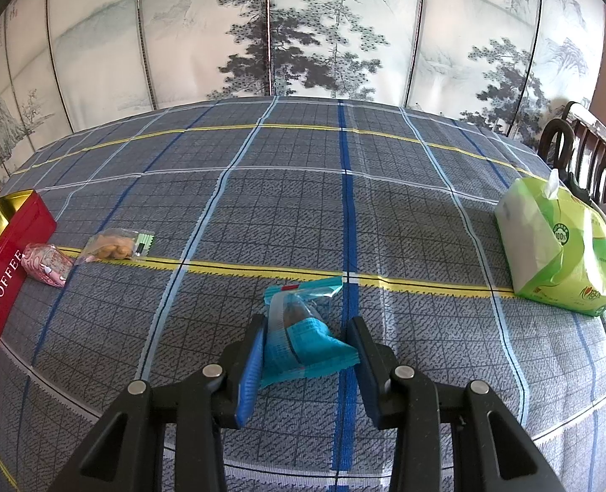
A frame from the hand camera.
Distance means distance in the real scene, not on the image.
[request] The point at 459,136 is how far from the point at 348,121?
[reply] 179 millimeters
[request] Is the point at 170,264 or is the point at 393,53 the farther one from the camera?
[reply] the point at 393,53
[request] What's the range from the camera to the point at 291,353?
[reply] 96 millimeters
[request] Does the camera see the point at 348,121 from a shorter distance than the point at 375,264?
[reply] no
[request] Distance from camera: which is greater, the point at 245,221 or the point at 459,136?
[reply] the point at 459,136
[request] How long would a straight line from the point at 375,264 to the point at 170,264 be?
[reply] 129 millimeters
